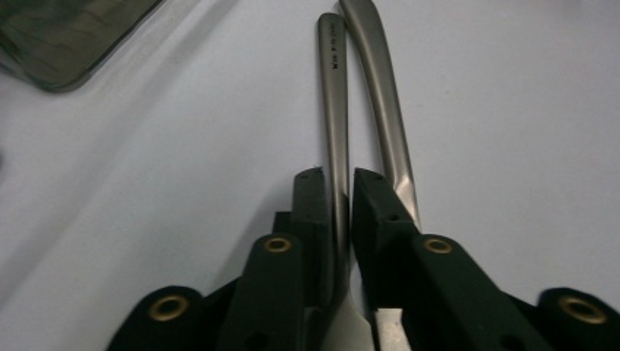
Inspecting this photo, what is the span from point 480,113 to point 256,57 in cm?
10.4

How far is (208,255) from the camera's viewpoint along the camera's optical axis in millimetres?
104

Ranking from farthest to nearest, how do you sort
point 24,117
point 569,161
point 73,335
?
point 569,161 → point 24,117 → point 73,335

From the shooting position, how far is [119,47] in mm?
133

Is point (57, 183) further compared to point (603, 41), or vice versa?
point (603, 41)

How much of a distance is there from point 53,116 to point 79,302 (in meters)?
0.070

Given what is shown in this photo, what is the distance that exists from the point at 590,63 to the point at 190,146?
20.4cm

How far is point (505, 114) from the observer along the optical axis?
144 millimetres

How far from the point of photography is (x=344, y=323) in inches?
3.27

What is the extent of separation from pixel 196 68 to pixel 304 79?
0.046m

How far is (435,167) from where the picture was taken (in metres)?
0.128

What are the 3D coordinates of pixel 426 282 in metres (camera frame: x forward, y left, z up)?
(0.060, -0.022, -0.021)

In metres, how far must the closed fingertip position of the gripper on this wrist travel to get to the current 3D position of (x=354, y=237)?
0.025

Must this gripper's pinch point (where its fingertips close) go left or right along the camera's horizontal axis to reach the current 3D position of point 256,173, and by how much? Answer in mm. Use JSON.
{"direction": "left", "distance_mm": 29}

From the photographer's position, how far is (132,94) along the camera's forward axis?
0.126 meters

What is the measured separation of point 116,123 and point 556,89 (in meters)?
0.199

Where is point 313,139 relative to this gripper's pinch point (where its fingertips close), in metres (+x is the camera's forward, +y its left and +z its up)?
(0.013, 0.008, 0.022)

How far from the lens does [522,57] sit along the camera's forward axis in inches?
6.36

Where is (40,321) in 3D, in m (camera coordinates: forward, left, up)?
(0.091, 0.078, -0.042)

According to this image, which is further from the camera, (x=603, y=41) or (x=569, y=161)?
(x=603, y=41)

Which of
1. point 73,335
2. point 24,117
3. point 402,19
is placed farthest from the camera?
point 402,19

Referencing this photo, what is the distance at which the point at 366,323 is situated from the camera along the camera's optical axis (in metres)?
0.083

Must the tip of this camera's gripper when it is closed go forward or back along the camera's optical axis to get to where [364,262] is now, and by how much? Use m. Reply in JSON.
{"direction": "back", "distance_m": 0.032}

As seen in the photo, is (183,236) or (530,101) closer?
(183,236)

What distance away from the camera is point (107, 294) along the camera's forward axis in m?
0.096

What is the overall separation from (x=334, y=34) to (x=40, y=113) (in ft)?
0.404

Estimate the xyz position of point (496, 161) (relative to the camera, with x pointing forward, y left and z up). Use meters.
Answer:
(0.133, -0.078, 0.006)
